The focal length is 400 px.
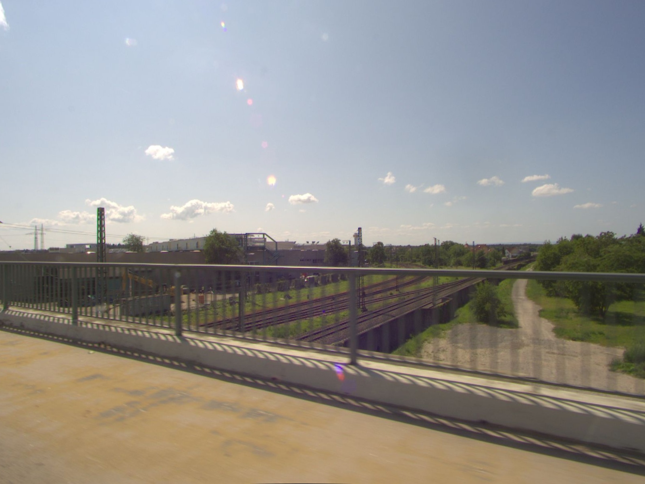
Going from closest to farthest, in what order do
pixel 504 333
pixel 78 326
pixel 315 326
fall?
pixel 78 326 → pixel 504 333 → pixel 315 326

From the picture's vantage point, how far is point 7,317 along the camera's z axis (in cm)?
697

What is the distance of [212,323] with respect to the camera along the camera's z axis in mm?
52083

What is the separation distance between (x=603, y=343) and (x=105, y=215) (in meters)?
46.7

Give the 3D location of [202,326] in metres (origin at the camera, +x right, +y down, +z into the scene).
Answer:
(-15.53, 10.46, 50.03)

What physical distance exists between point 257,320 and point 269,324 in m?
6.16

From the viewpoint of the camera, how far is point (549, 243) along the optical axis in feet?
258

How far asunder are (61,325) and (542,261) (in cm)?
8626

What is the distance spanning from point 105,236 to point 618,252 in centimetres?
6087

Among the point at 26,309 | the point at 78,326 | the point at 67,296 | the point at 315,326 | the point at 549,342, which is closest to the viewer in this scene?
the point at 78,326

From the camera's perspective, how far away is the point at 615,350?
3774cm

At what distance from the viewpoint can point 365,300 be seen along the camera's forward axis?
252 feet

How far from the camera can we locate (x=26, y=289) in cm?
705

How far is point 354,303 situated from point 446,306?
5406 cm

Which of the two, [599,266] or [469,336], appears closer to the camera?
[469,336]

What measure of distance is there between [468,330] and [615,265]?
22.3 m

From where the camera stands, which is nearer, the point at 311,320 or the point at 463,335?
the point at 463,335

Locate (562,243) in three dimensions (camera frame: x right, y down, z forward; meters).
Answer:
(45.43, 0.36, 77.87)

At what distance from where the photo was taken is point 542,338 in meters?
42.2

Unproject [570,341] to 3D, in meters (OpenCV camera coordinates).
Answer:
(24.84, 9.66, 41.22)

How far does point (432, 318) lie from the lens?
164ft

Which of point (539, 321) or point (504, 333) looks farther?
point (539, 321)

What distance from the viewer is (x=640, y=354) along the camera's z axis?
30715 millimetres
